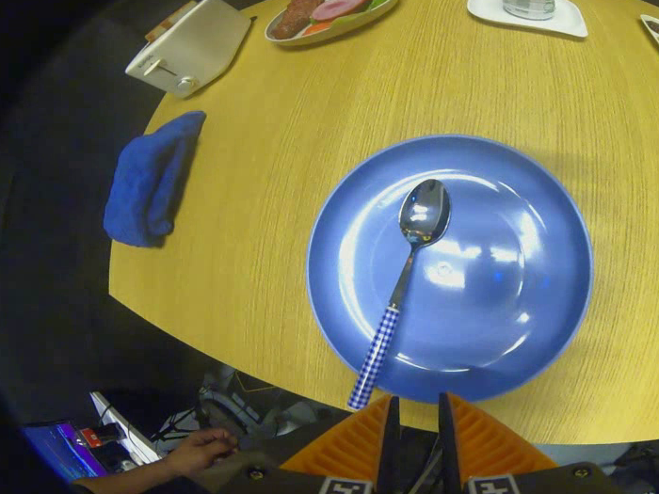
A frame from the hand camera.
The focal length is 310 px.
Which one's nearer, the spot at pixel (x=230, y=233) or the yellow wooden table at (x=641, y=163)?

The yellow wooden table at (x=641, y=163)

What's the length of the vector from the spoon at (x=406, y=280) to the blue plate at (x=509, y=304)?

About 7.6 cm

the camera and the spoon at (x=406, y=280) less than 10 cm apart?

No

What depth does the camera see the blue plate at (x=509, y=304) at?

About 17.8 cm

